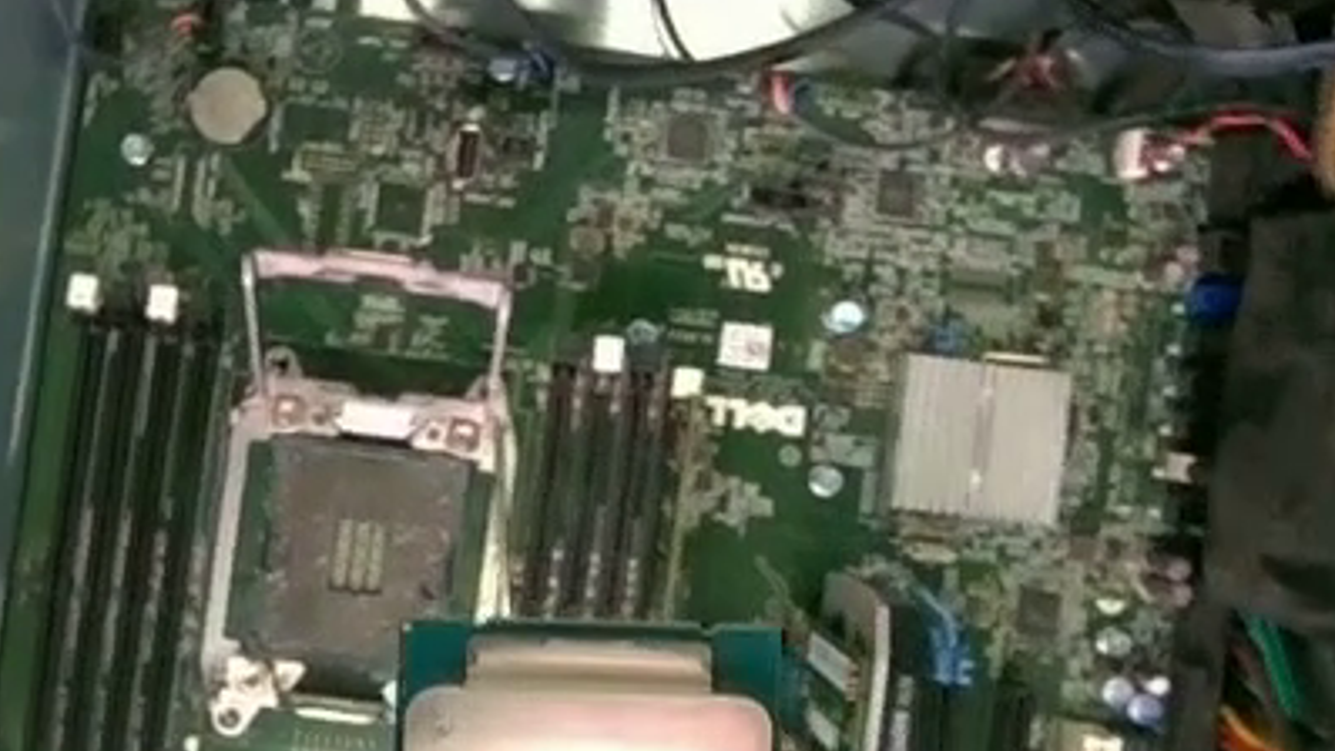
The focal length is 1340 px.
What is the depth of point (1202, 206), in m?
0.361
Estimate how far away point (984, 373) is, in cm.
35.0
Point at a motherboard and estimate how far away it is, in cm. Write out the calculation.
Location: (427, 330)
Opposite edges: (31, 486), (1178, 498)
Span in pixels = √((1178 − 31)² + (498 − 486)²) = 1147 px
Physical span ≈ 30.8 cm
Depth = focal length × physical span ÷ span in pixels = 1340 × 30.8 ÷ 1147 = 36.0 cm
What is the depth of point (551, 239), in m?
0.359
